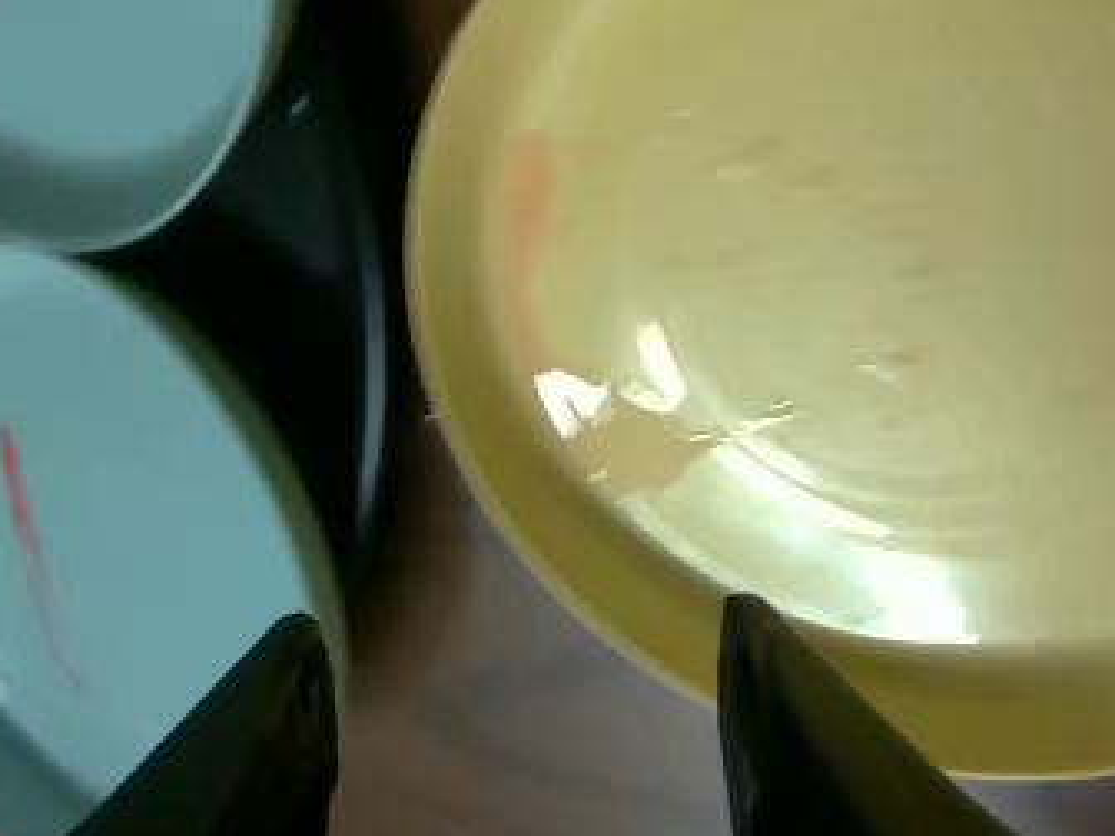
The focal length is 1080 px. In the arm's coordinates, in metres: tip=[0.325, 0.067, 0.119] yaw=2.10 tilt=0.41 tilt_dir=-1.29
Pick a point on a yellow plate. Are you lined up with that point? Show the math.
Yellow plate: pixel (987, 207)
Spot straight below the gripper: (750, 288)
Error right in the image ≈ 0.039 m
Error up in the image ≈ 0.019 m
Image right, in the arm's axes = (cos(yaw), sin(yaw)) = (cos(2.10), sin(2.10)) = (-0.505, 0.863)
Image up, in the arm's axes = (-sin(yaw), cos(yaw)) = (-0.863, -0.505)
Move = error right · image right + error up · image up = 0.039 · (-0.505, 0.863) + 0.019 · (-0.863, -0.505) = (-0.036, 0.024) m
Goal = tip + move = (0.325, 0.067) + (-0.036, 0.024) = (0.289, 0.091) m
Distance to move = √((-0.036)² + 0.024²) = 0.043 m
Lined up (within 0.02 m)? 0.043 ≥ 0.02, so no
